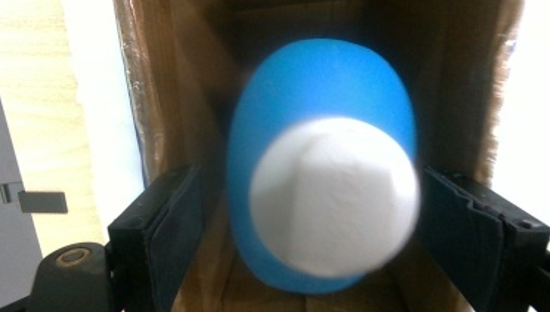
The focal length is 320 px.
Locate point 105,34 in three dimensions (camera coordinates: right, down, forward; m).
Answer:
(-0.134, -0.096, 0.255)

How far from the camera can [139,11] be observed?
0.285 ft

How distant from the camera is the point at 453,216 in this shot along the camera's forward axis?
7.7 cm

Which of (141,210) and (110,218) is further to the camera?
(110,218)

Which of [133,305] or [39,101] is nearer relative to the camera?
[133,305]

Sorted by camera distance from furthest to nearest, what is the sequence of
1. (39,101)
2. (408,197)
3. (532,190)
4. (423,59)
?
(39,101), (532,190), (423,59), (408,197)

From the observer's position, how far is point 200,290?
11.5 centimetres

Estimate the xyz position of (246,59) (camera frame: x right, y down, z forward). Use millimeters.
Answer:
(-22, -73, 245)

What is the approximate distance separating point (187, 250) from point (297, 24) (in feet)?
0.657

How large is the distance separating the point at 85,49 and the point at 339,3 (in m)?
0.202

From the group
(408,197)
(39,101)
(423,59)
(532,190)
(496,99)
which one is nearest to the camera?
(408,197)

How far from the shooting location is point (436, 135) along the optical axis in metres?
0.107

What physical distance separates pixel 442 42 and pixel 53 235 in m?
0.366

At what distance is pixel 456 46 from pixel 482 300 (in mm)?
76

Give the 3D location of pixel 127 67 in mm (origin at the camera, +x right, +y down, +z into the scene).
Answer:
(-40, -24, 89)

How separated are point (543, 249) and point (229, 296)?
133 mm

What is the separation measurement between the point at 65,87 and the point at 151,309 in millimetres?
276

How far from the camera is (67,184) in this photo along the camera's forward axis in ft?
0.990

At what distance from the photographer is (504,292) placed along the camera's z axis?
65 mm

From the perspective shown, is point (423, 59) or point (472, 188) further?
point (423, 59)

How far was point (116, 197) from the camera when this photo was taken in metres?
0.291

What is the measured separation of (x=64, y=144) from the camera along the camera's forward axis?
0.291 m

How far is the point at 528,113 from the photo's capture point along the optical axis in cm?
23.9
